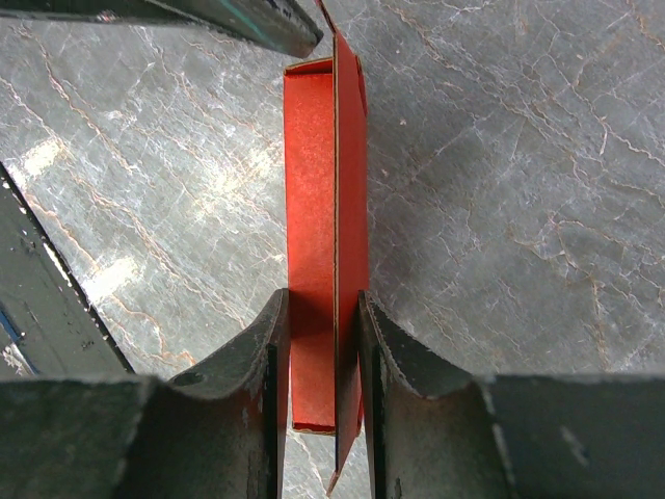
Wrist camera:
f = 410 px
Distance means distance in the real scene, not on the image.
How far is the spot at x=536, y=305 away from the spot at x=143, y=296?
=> 0.221 meters
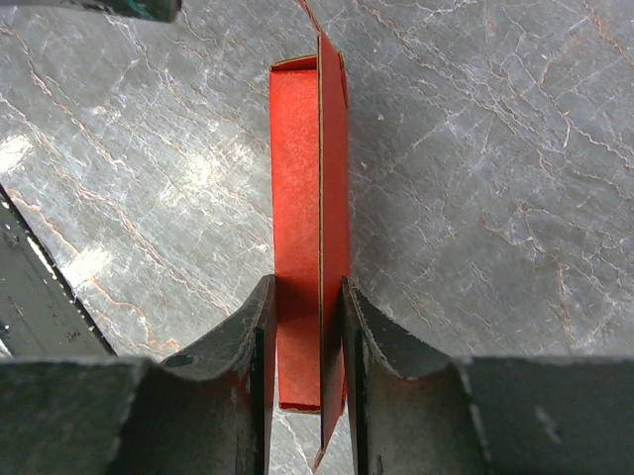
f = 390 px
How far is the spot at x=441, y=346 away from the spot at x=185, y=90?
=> 0.204 meters
